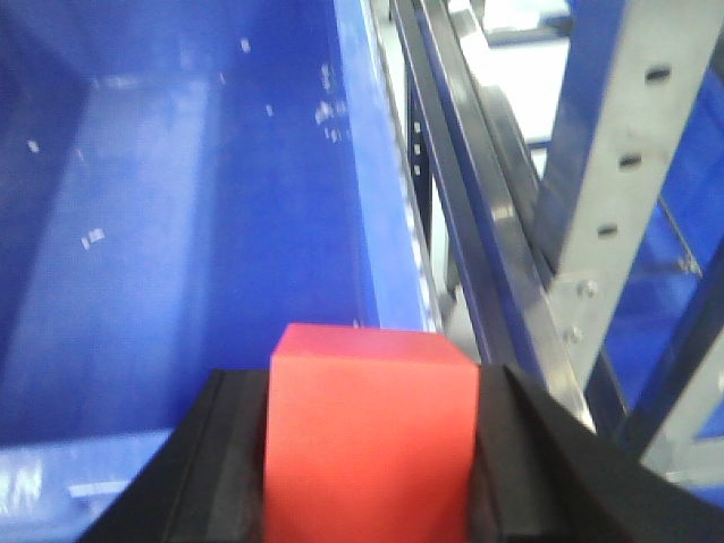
distance camera to the small matte red cube located at (368, 435) - 9.2 cm.
depth excess of the surface at (154, 283) over the surface at (275, 365) - 32.7 cm.
closer one (the surface at (527, 452), the large blue plastic bin located at (170, 227)) - The surface at (527, 452).
the surface at (300, 151) camera range - 49.4 cm.
camera-to-surface at (691, 325) distance - 40.9 cm.
